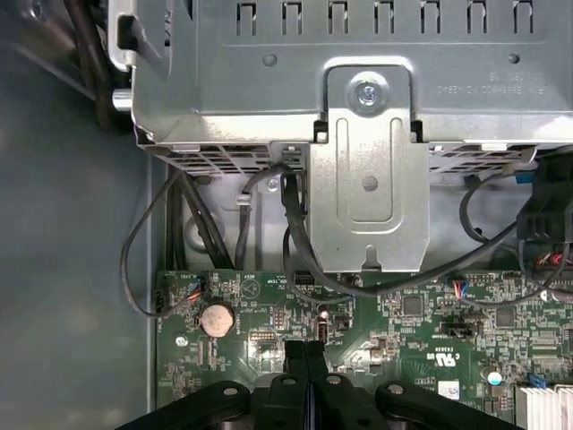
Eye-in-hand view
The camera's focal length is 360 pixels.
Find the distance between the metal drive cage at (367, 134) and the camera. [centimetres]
14.4

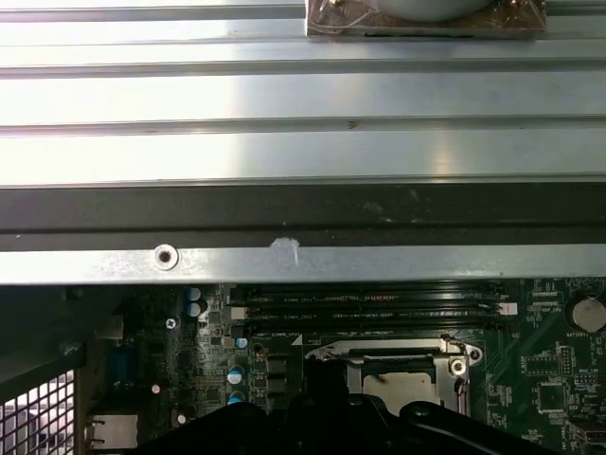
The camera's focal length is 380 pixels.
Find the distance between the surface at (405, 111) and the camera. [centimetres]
25.3

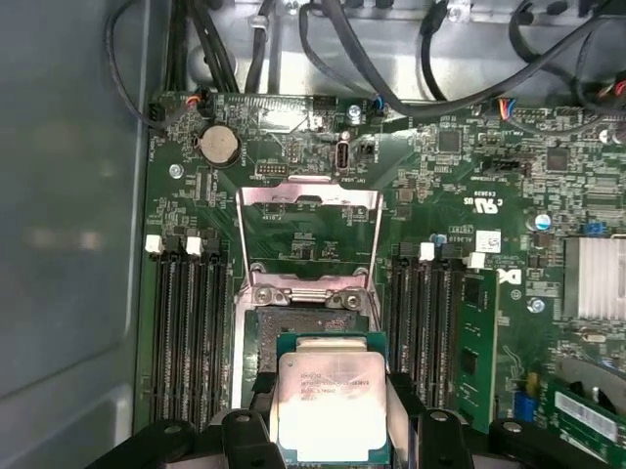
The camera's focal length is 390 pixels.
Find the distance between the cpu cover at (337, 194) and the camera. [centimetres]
20.3

